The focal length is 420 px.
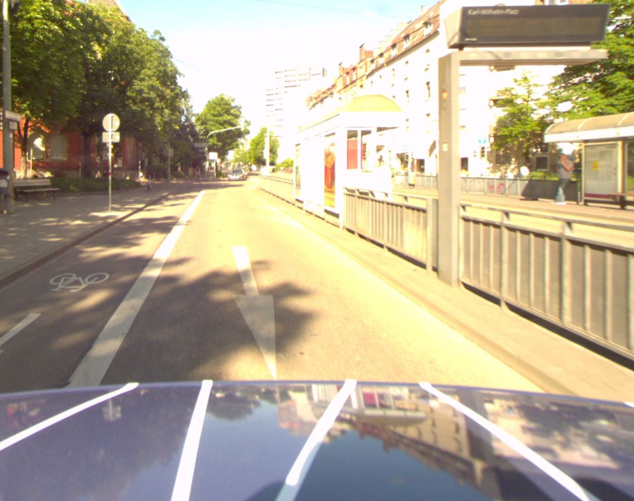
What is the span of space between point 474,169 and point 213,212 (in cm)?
3651

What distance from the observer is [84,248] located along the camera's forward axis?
7.94m

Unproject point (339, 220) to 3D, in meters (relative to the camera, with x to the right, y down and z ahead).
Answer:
(0.37, -0.67, 9.75)

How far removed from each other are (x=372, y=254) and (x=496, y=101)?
136 ft

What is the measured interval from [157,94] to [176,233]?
15.4 m

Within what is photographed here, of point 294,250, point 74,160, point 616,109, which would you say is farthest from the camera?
point 74,160

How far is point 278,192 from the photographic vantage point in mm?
18852

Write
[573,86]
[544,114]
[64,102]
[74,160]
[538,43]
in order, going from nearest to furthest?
[538,43] → [64,102] → [573,86] → [74,160] → [544,114]

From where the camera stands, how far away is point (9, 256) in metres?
6.50

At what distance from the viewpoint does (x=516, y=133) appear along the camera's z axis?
141 ft

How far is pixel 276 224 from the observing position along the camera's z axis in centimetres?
1203

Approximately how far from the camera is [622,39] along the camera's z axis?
2552 cm

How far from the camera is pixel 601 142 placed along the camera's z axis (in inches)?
562

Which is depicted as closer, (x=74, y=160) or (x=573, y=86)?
(x=573, y=86)

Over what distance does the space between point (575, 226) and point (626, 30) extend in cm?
1893

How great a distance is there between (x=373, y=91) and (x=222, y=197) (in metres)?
43.8

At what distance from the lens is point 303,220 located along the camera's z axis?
12251mm

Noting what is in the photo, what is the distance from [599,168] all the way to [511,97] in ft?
93.3

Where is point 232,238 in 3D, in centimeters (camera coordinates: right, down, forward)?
(-200, -25, 966)

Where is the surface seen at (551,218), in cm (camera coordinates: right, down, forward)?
(686, -118, 1540)

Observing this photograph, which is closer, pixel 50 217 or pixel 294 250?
pixel 294 250

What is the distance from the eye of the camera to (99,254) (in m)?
7.53
